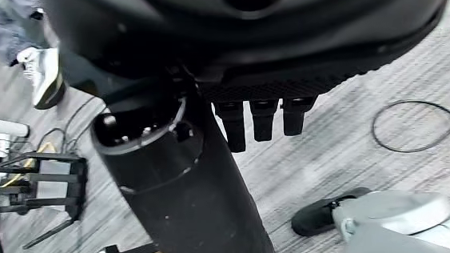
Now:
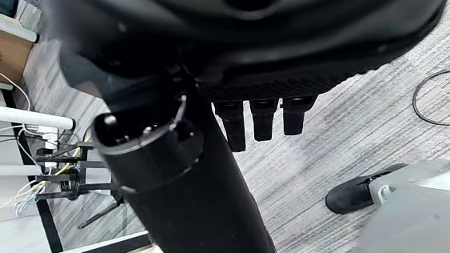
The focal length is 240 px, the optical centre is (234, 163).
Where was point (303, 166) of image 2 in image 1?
[269, 187]
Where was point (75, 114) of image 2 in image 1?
[31, 120]
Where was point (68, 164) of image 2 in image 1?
[19, 175]
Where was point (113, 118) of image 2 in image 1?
on the gripper
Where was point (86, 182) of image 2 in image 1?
[37, 196]
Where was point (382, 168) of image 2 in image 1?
[345, 191]
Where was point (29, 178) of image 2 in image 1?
out of view
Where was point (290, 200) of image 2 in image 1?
hidden
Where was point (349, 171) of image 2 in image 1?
[314, 193]
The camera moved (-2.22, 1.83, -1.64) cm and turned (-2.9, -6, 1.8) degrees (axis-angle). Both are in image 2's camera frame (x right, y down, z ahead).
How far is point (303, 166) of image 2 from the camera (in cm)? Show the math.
Same point in image 1: (269, 187)
Lens distortion: small
Corrected for the turn = (269, 187) rotated by (2.9, 6, -1.8) degrees = (296, 174)
Disparity in y = 174 - 166 = 8 px, too small to triangulate
Depth ≈ 63.5 cm
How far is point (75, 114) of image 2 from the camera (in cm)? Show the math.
Same point in image 1: (31, 120)
Lens distortion: small
Corrected for the turn = (31, 120) rotated by (2.9, 6, -1.8) degrees = (68, 117)
Disparity in x = 68 - 75 = -7 px, too small to triangulate
Depth ≈ 107.2 cm
